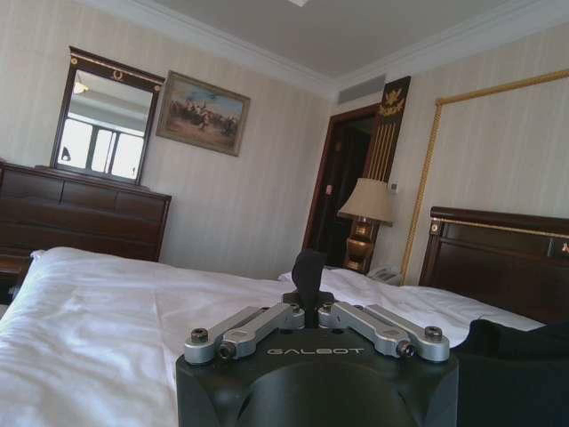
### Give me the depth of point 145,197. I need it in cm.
277.4

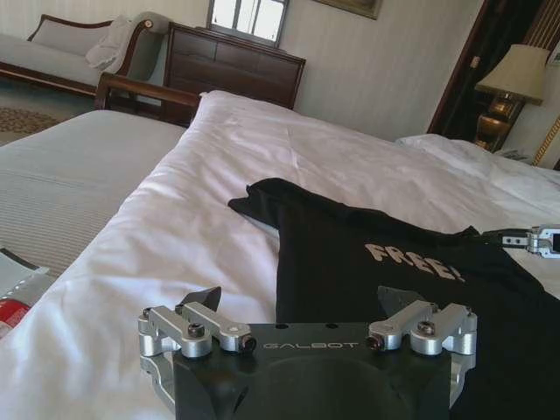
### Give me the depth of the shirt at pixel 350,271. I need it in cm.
45.8

